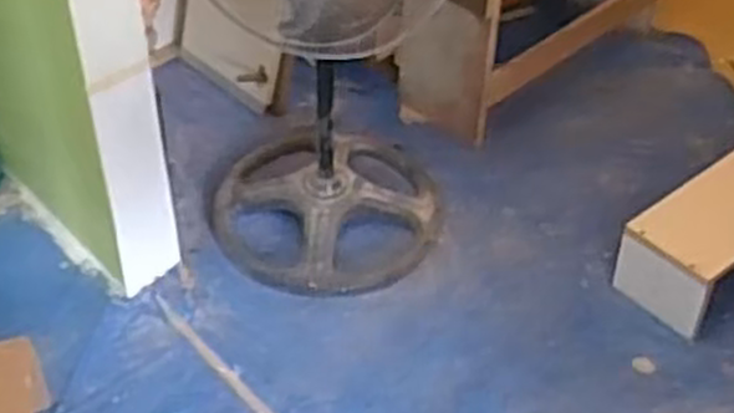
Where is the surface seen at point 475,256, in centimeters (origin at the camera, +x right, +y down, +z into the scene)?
(21.8, 10.0, 199.6)

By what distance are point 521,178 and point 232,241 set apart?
647 mm

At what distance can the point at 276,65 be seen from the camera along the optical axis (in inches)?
88.19

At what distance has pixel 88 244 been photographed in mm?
1935

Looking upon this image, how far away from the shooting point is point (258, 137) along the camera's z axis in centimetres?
224.8

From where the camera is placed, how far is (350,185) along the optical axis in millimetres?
2004

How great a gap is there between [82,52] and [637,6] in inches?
56.96

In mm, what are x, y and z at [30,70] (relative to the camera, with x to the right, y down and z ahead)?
(-625, -252, 1745)

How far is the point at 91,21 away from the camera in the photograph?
58.12 inches

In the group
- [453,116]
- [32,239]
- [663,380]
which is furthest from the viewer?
[453,116]

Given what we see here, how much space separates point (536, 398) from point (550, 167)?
23.66 inches

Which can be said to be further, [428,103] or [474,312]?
[428,103]

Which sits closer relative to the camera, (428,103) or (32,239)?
(32,239)

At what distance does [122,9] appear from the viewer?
4.971 feet

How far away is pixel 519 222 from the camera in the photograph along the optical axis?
2.041 m

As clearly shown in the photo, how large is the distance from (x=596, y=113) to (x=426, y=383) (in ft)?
2.626

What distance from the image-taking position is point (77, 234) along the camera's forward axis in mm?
1953

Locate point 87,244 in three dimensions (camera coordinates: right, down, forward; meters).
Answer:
(-0.567, 0.078, 1.934)

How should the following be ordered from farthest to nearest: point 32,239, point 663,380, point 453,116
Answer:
point 453,116
point 32,239
point 663,380

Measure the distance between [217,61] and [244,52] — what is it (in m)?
0.131

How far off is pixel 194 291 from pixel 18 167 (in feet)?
1.605

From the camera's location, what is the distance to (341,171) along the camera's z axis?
2013mm

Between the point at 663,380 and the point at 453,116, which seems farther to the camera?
the point at 453,116
